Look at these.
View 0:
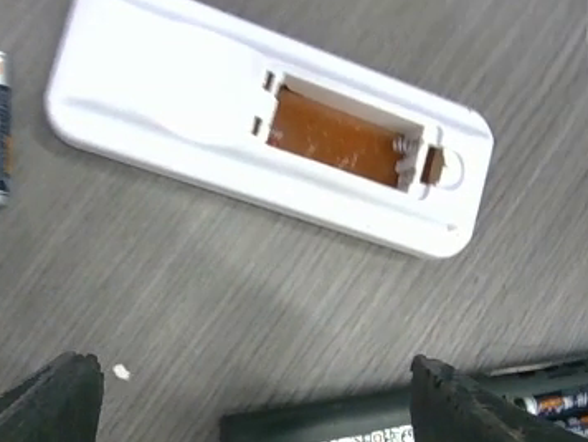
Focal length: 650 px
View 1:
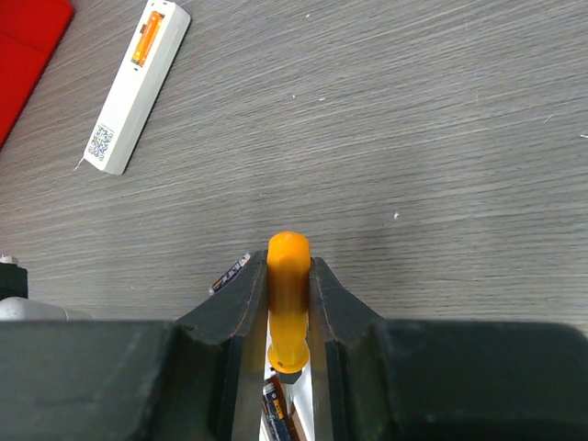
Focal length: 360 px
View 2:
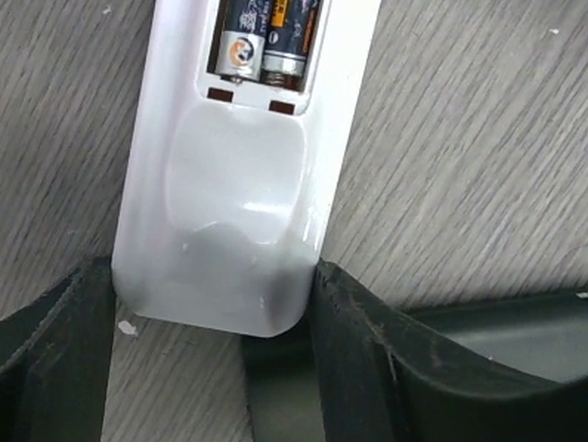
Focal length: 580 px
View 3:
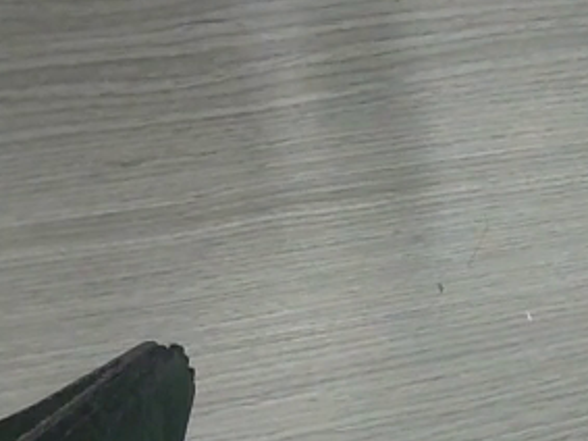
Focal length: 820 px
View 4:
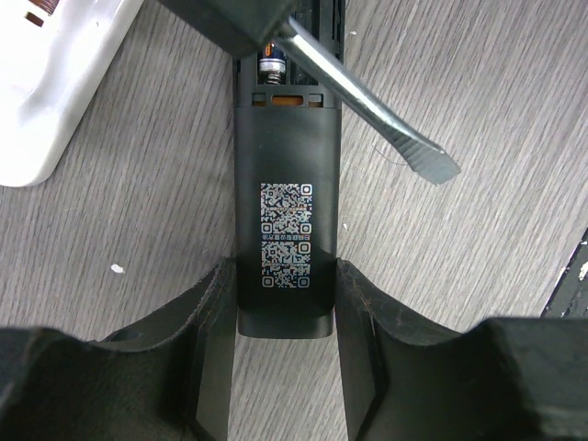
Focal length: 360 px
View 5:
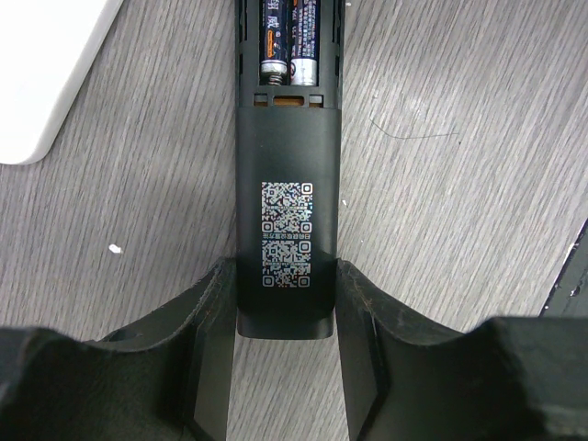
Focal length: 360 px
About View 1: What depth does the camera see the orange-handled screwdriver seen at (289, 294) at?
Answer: Maybe 12.8 cm.
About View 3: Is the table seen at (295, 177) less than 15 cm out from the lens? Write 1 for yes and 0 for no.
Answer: 0
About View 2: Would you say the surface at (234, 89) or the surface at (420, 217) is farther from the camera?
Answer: The surface at (420, 217) is the farther one.
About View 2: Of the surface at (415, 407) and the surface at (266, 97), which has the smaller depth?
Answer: the surface at (415, 407)
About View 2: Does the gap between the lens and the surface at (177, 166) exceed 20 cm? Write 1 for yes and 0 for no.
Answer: 0
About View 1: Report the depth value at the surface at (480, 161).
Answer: Somewhere near 18.6 cm.
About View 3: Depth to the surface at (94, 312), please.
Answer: Around 27.4 cm.
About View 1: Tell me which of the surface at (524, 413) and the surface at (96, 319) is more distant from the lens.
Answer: It would be the surface at (96, 319).
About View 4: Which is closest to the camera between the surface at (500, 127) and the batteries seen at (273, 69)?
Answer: The batteries seen at (273, 69) is in front.
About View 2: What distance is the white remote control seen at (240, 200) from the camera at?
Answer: About 12.9 cm.
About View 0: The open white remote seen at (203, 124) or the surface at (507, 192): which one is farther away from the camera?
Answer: That's the surface at (507, 192).
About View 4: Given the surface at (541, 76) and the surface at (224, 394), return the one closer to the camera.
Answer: The surface at (224, 394), by the look of it.
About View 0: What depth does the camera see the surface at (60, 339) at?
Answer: I'd say 18.0 cm.
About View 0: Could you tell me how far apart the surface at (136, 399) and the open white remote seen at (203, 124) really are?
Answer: About 8.1 cm apart.
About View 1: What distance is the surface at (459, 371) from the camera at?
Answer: 3.1 cm or so.
